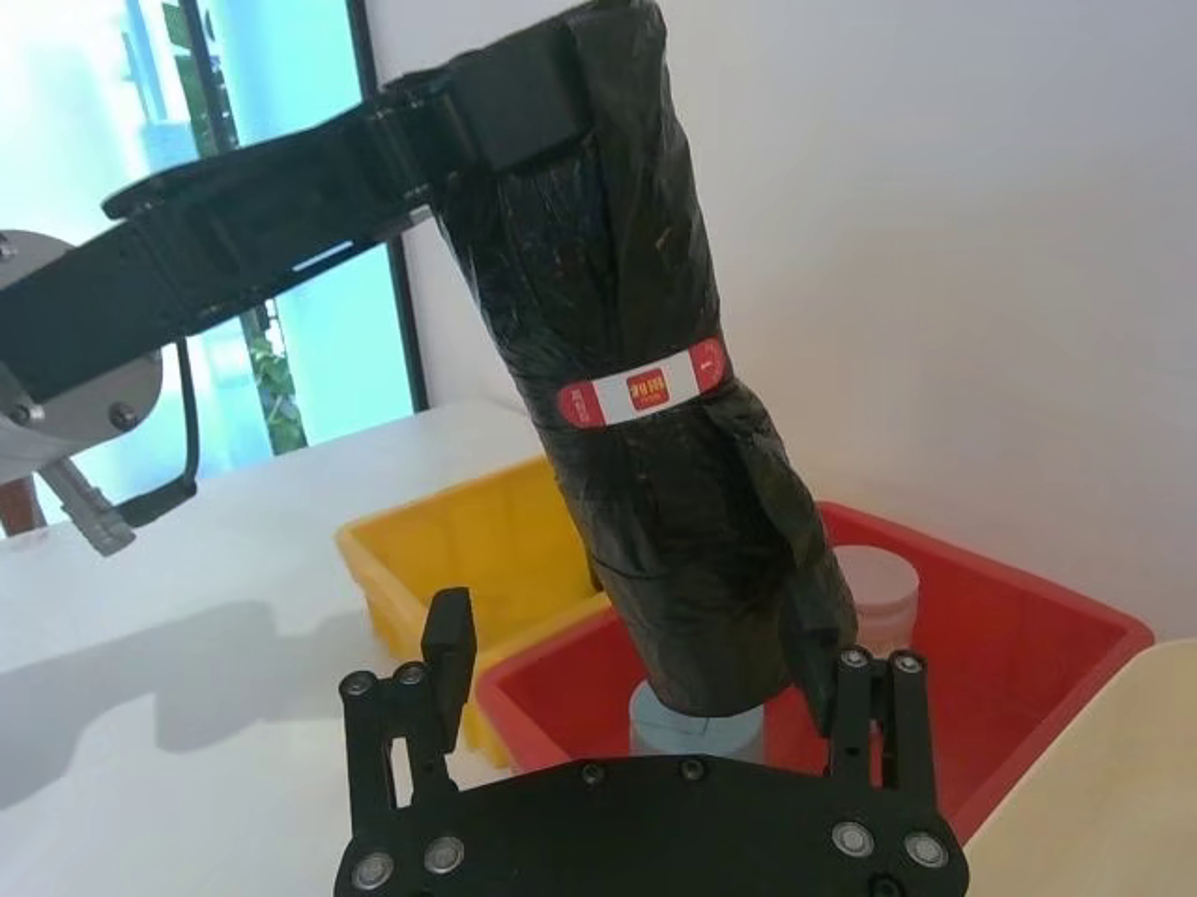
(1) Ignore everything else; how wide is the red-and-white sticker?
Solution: 10 mm wide.
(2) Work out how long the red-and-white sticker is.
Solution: It's 38 mm long.
